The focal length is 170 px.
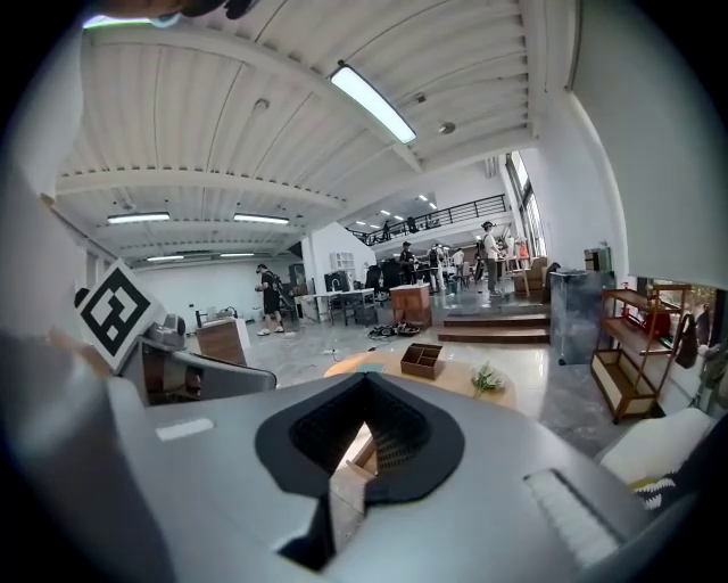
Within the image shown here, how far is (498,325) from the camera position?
6.186ft

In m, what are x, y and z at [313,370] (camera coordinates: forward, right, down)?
(1.892, -0.633, 0.988)

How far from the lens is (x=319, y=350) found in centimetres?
252.4

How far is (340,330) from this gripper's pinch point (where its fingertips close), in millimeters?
3462

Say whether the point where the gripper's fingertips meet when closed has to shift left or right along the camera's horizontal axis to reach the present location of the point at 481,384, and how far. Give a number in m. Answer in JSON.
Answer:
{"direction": "right", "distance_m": 0.489}

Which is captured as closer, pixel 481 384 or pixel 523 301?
pixel 481 384

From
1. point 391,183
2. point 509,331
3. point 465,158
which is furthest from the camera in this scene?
point 391,183

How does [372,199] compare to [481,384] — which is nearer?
[481,384]

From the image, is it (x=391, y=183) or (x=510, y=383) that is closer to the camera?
(x=510, y=383)

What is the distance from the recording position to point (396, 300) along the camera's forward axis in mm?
2922

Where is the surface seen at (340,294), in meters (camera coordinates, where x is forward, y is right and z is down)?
(3.889, -0.584, 0.134)

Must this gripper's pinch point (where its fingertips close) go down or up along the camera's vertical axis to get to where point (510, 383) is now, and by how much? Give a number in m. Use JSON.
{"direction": "down", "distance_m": 0.350}

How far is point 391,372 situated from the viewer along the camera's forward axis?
2.837ft

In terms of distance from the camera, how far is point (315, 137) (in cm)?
168.8

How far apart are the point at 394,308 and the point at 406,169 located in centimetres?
245.4

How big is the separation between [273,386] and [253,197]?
3.80 metres

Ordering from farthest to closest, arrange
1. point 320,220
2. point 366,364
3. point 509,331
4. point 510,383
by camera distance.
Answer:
point 320,220 > point 509,331 > point 366,364 > point 510,383

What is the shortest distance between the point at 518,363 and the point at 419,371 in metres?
1.25

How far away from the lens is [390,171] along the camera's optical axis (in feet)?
8.72

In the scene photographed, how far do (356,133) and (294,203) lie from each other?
6.989 ft

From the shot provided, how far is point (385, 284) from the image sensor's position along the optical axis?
165.04 inches

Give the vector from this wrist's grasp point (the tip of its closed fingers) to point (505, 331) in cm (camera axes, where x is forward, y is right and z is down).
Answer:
(160.4, 170.5, 47.6)

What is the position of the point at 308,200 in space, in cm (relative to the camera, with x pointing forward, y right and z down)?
(298.7, -110.0, -168.2)

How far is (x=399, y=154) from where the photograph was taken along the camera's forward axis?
200.1 centimetres

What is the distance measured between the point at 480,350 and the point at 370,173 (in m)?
3.15

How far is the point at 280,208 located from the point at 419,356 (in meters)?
3.99

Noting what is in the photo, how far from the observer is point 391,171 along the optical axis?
266.2 centimetres
